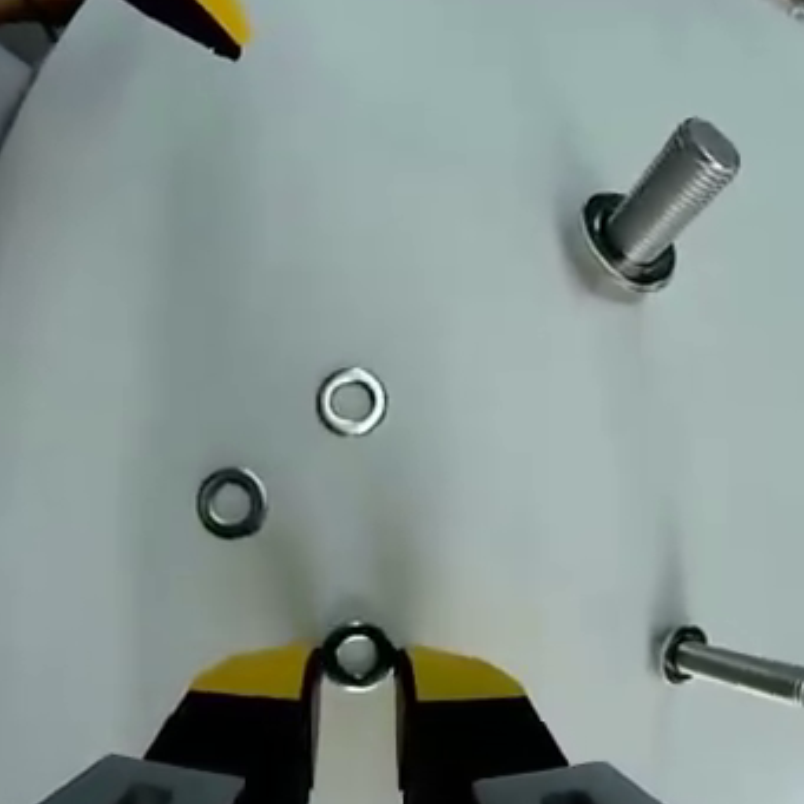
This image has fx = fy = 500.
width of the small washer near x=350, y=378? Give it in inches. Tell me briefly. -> I'd put it at 0.7 inches.
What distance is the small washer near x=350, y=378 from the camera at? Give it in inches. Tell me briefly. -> Somewhere near 5.2 inches.
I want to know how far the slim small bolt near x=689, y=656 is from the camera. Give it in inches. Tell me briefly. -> Somewhere near 4.1 inches.
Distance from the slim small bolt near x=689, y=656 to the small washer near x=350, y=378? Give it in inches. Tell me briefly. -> I'd say 5.0 inches.
